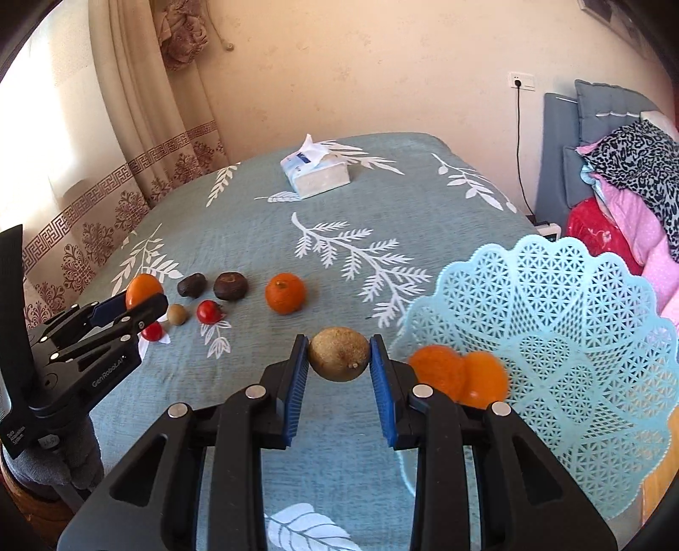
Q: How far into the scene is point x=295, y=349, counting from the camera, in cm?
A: The camera is 11.0 centimetres from point x=295, y=349.
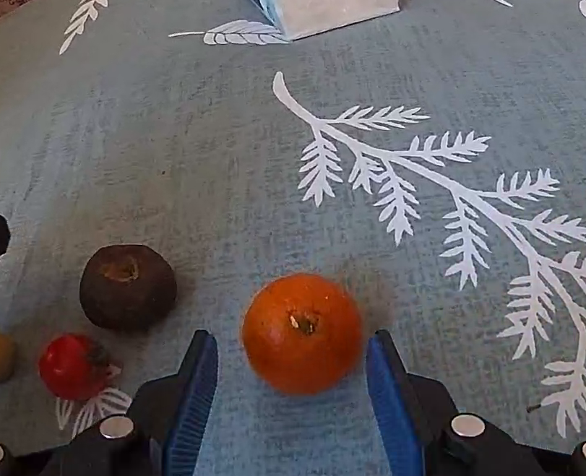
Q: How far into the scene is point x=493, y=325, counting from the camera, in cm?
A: The camera is 14.9 centimetres from point x=493, y=325.
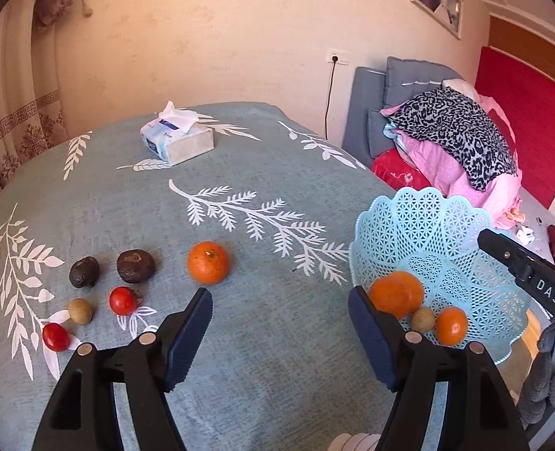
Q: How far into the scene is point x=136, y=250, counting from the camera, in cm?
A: The camera is 21.0 centimetres from point x=136, y=250.
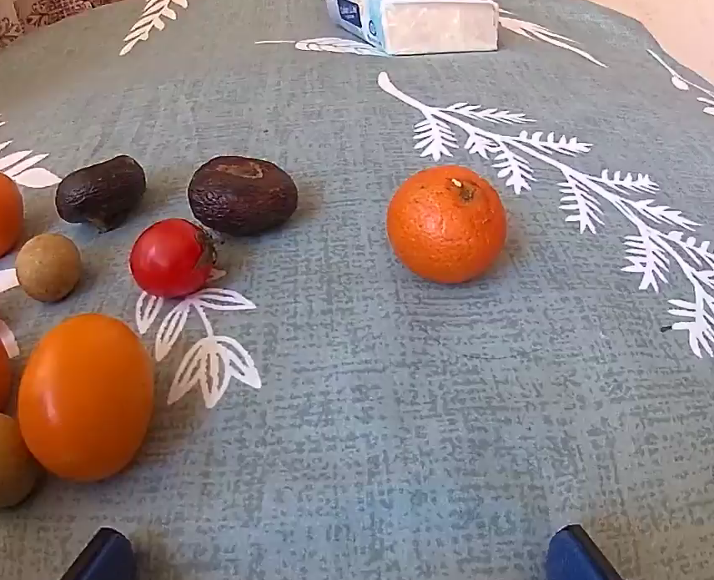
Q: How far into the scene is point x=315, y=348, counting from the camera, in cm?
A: The camera is 15.0 centimetres from point x=315, y=348.
